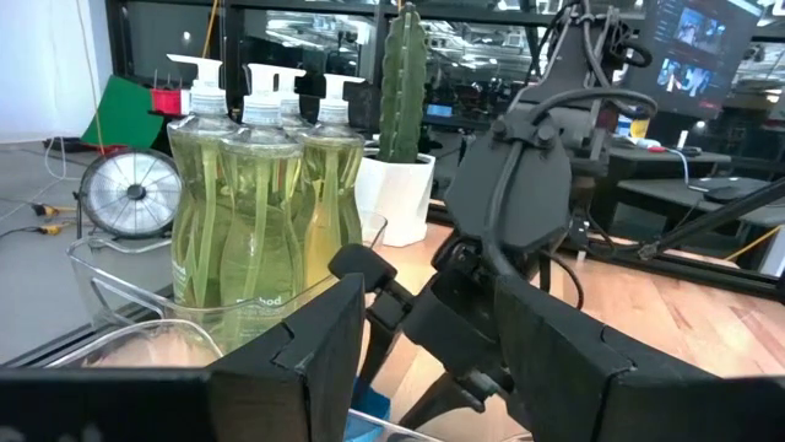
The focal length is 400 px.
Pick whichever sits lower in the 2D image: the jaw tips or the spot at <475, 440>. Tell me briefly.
In the 2D image, the spot at <475, 440> appears lower than the jaw tips.
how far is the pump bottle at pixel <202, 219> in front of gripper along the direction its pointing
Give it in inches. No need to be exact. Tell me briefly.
The pump bottle at pixel <202, 219> is 9 in ahead.
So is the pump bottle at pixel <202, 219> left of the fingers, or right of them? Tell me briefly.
From what I can see, left.
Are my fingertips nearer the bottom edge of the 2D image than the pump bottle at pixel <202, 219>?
Yes.
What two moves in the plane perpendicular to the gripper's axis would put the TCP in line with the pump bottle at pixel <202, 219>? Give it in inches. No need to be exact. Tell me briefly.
Go 7 in left and 2 in down.
